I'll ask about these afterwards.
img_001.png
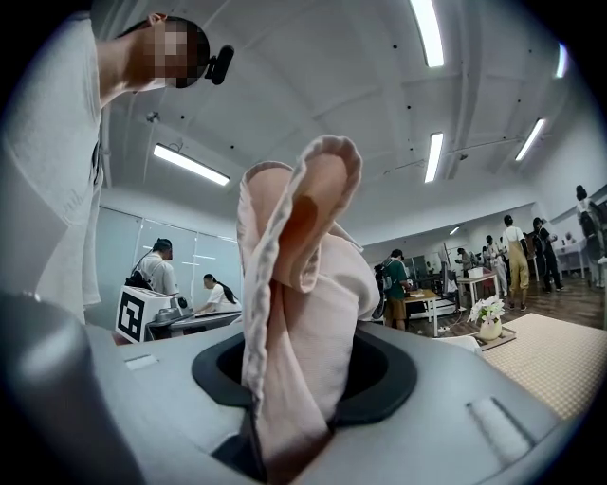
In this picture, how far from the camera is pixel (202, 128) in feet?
~5.6 ft
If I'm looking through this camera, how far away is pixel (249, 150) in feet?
~7.7 ft
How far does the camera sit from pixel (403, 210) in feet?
~10.7 ft
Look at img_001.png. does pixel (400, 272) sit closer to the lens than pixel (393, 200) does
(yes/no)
yes
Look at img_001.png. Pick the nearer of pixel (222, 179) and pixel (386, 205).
pixel (222, 179)
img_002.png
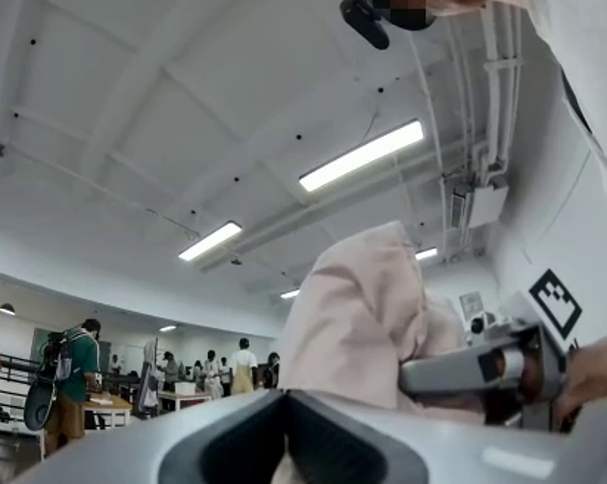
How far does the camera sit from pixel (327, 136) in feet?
~8.7 ft
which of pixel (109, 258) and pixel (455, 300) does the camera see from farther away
pixel (455, 300)
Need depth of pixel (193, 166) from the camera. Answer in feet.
~9.0 ft
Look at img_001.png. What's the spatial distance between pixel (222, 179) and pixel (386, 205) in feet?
~12.8 ft
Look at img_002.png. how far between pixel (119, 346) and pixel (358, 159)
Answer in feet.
~22.2 ft
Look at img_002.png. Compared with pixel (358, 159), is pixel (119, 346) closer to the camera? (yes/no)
no
